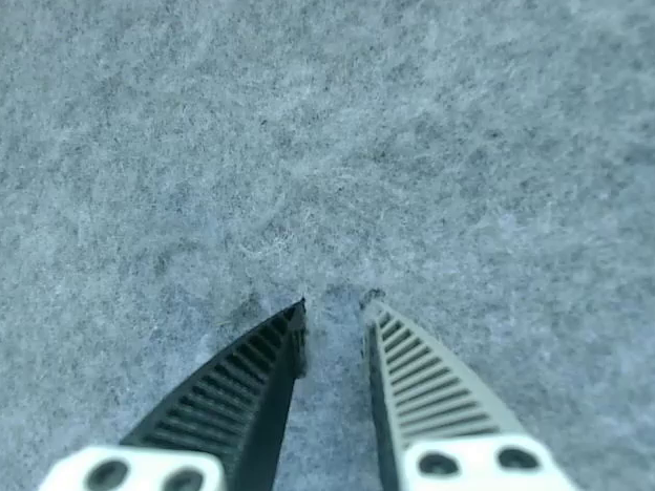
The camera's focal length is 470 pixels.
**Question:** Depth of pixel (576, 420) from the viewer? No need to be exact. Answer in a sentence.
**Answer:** Its depth is about 4 in.

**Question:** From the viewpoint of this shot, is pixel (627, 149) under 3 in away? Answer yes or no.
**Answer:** no

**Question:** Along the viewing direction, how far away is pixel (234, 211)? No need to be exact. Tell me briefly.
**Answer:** Roughly 6 in from the viewpoint.

